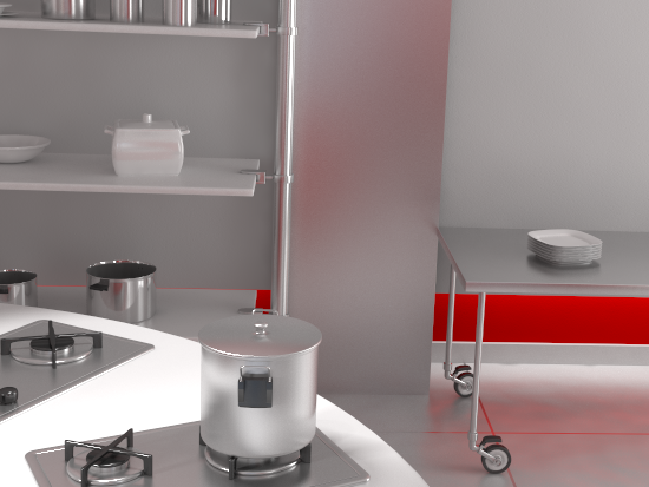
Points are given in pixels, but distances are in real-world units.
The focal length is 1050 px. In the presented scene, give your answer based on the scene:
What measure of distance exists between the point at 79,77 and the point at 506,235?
1.68 m

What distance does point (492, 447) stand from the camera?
3500mm

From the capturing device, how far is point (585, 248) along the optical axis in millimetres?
3549

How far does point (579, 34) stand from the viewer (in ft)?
12.7

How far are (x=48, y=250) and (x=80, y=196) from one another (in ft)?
0.81

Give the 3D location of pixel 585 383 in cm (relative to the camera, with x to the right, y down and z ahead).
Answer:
(108, 58, 431)

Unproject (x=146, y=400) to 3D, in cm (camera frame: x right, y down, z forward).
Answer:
(-31, 27, 187)

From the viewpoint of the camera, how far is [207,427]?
1.61 metres

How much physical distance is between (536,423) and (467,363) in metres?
0.62

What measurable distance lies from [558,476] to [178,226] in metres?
1.66

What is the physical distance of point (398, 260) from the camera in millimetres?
4005

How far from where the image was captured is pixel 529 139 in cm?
397

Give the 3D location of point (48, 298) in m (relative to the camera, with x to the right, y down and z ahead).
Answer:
(-1.00, 0.20, 3.88)

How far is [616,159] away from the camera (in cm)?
399

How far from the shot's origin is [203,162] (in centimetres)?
382

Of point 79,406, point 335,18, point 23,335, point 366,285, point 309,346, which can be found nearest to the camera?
point 309,346

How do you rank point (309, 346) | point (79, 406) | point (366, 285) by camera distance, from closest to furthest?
point (309, 346) → point (79, 406) → point (366, 285)

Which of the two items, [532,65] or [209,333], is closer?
[209,333]

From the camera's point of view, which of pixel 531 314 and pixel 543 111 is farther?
pixel 531 314

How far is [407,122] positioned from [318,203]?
0.46 meters

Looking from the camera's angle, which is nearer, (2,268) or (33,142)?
(33,142)

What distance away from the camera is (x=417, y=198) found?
3.95 meters

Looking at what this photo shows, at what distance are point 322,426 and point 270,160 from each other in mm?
2275
